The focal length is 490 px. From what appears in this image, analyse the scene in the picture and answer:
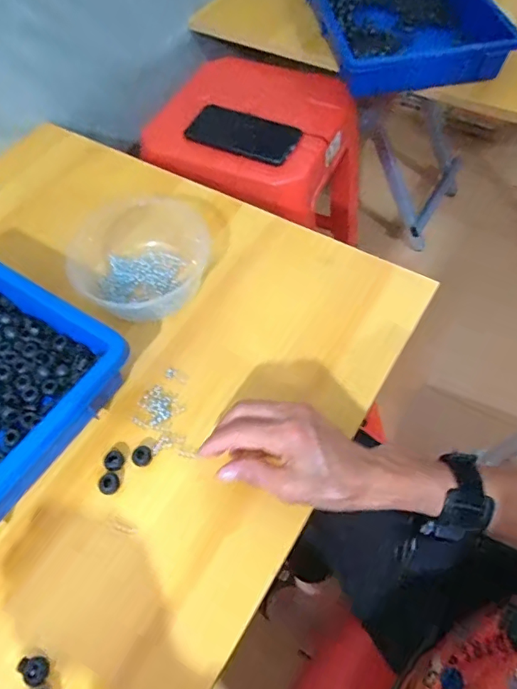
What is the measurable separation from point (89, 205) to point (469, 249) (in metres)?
0.84

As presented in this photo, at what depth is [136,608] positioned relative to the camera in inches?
14.34

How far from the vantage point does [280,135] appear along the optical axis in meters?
0.63

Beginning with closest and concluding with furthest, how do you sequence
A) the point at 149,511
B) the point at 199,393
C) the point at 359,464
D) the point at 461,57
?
the point at 359,464, the point at 149,511, the point at 199,393, the point at 461,57

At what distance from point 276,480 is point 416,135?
0.92 meters

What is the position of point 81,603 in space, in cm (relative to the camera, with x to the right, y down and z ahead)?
(-13.2, 19.3, 36.4)

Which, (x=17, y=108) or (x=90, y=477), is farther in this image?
(x=17, y=108)

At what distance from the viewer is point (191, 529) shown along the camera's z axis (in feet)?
1.28

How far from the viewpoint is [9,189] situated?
59.5 cm

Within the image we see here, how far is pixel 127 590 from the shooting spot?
0.37 m

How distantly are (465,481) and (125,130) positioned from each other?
658 millimetres

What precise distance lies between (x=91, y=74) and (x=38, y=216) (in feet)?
0.71

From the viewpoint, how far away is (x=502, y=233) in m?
1.09

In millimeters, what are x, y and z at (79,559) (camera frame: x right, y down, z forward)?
(-138, 166, 379)

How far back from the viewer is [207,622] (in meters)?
0.36

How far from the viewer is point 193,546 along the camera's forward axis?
0.39m

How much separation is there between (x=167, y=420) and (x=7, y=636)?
0.630 ft

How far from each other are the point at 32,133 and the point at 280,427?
1.713 feet

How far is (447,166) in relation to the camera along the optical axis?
3.503 feet

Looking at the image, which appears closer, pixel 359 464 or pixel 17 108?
pixel 359 464

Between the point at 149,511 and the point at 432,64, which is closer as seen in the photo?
the point at 149,511

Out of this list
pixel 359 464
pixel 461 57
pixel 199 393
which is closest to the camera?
pixel 359 464

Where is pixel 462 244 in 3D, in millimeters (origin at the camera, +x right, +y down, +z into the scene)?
(453, -222, 1087)
